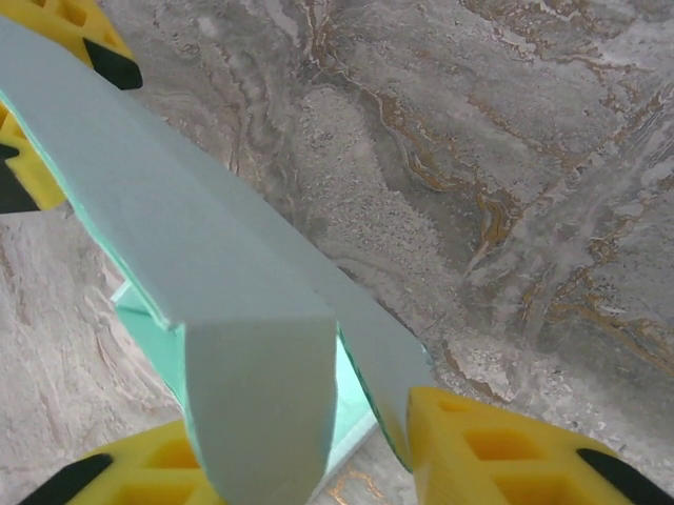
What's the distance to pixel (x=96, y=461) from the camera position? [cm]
Roughly 6.3 centimeters
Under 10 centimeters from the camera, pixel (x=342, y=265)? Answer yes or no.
No
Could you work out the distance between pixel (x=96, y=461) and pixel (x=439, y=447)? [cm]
Roughly 5.4 centimeters
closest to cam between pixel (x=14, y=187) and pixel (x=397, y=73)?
Pixel (x=14, y=187)
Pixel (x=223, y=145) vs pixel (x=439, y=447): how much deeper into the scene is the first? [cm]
Roughly 23.5 centimeters
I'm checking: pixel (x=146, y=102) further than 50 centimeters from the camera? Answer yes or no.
No
